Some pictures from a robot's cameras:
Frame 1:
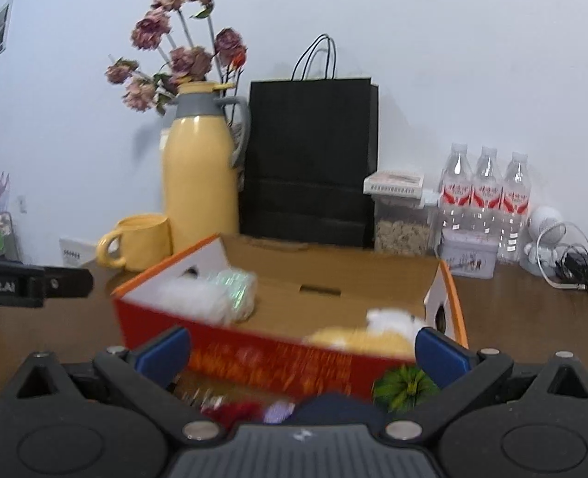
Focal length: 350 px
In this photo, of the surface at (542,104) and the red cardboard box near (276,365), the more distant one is the surface at (542,104).
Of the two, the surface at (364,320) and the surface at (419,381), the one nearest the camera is the surface at (419,381).
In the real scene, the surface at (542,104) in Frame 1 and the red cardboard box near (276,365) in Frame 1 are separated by 682 mm, point to point.
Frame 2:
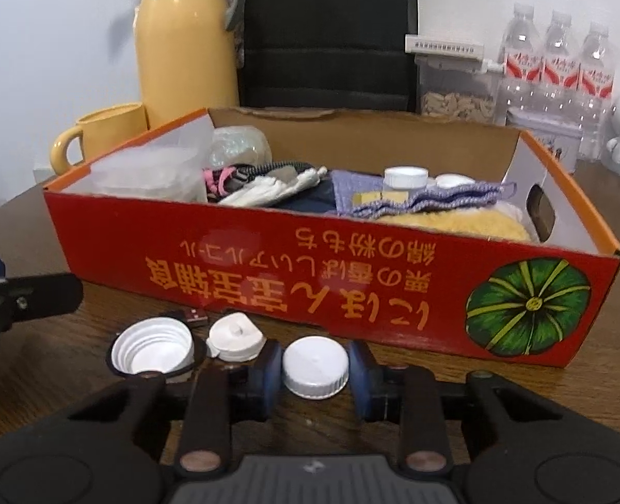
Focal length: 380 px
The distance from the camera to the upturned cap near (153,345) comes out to 169 mm.
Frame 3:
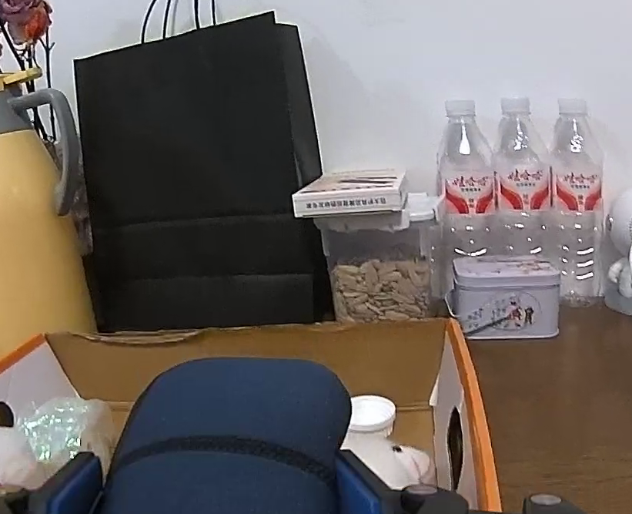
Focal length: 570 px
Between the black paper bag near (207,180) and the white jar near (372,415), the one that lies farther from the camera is the black paper bag.
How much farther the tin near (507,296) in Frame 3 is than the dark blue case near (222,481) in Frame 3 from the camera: 412 mm.
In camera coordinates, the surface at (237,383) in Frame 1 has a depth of 287 mm.
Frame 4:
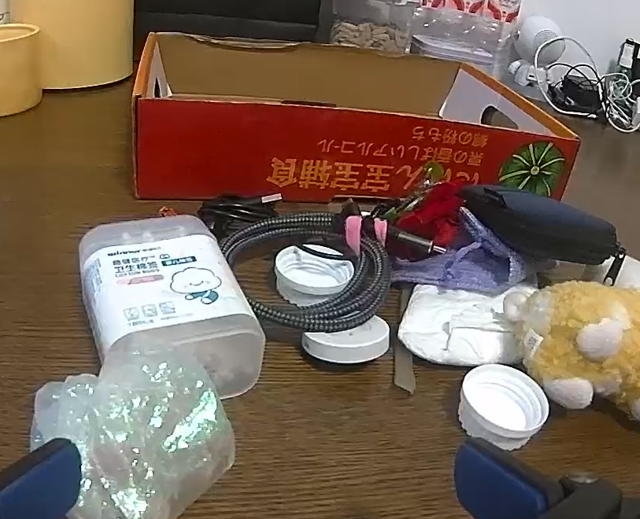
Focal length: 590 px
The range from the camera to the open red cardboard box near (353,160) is 389 mm.
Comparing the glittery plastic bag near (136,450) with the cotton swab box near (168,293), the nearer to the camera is the glittery plastic bag.
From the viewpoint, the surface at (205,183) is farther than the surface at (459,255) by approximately 63 mm.
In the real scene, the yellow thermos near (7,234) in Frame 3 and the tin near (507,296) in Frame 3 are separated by 473 mm, point to point.
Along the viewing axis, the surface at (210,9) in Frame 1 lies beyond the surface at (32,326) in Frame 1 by 117 mm.
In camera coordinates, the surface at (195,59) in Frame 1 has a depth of 558 mm.
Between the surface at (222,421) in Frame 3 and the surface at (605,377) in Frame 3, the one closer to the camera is the surface at (222,421) in Frame 3.
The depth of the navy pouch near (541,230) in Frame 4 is 290 mm.
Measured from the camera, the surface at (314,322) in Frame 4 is 263 mm away.
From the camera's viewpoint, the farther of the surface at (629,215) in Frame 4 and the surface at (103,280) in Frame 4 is the surface at (629,215) in Frame 4.
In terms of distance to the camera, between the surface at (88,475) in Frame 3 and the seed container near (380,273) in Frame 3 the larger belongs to the seed container near (380,273) in Frame 3.
